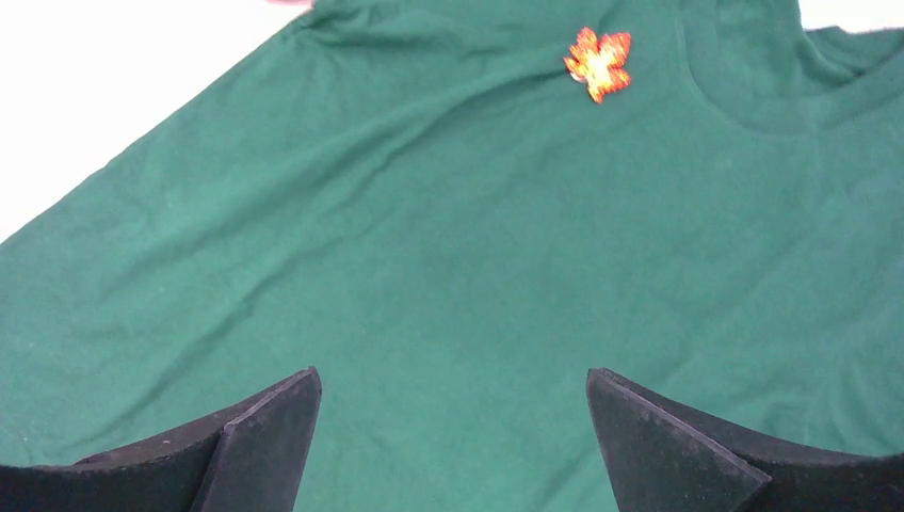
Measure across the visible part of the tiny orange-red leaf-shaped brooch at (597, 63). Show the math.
Actual span ≈ 4.7 cm
Edges: (597, 36), (597, 102)
Span in the image = 102 − 36 = 66 px
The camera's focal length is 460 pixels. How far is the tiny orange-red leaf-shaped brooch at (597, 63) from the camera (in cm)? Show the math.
Distance from the camera = focal length × actual span ÷ span in the image = 460 × 4.7 ÷ 66 = 32.8 cm
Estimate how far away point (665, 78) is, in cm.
32.1
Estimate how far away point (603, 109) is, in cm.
31.8
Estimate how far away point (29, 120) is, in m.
0.306
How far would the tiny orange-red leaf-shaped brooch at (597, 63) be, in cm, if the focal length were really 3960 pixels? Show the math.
Distance from the camera = focal length × actual span ÷ span in the image = 3960 × 4.7 ÷ 66 = 282.0 cm
